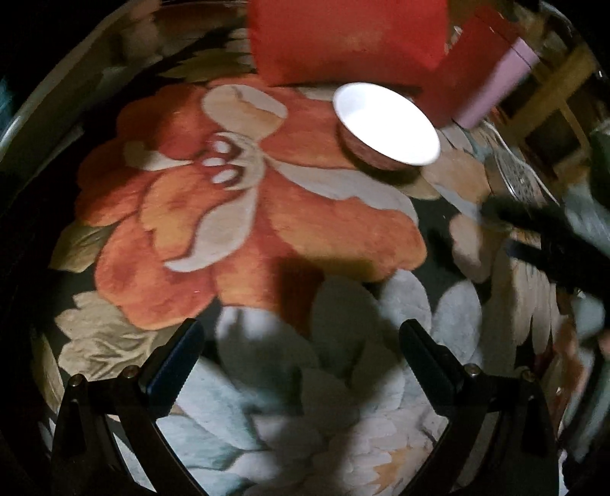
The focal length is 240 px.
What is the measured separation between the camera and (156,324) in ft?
0.51

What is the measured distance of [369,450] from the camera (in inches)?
6.06

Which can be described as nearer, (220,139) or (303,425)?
(303,425)

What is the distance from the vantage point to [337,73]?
0.23 metres

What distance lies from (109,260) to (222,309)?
11.9cm

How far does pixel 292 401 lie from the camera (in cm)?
15.9

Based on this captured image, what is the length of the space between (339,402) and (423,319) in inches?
4.25

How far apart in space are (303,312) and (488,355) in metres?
0.24

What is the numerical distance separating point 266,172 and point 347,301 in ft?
0.45

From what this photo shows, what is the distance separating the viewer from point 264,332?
0.17m

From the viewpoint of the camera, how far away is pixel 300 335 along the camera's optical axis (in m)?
0.17

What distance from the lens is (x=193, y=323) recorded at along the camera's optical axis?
0.10 metres

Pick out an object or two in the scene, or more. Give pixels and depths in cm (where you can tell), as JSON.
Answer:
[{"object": "red cushion", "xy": [347, 37]}, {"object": "flowered rug", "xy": [244, 214], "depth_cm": 19.1}, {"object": "bowl", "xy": [386, 128], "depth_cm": 22.1}]

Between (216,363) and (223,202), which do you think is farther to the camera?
(223,202)

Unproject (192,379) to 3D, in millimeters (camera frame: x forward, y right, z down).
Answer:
(149, -87, 98)

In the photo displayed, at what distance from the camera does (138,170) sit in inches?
7.19

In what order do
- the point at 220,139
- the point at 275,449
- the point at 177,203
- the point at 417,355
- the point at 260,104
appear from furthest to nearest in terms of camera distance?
the point at 260,104 → the point at 220,139 → the point at 177,203 → the point at 275,449 → the point at 417,355

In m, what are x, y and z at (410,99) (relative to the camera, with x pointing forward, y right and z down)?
(0.289, 0.171, -0.249)
